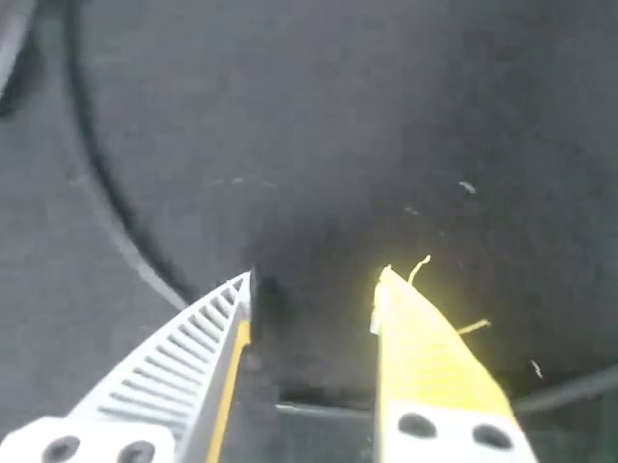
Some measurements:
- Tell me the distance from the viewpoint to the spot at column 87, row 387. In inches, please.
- 5.2 in
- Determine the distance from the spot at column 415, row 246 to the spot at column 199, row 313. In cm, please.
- 6.5 cm
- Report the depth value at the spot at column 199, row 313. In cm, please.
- 10.5 cm
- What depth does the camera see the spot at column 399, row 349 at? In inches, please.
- 3.7 in
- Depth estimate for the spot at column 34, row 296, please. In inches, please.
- 5.1 in
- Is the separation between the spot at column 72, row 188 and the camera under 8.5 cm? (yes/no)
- no
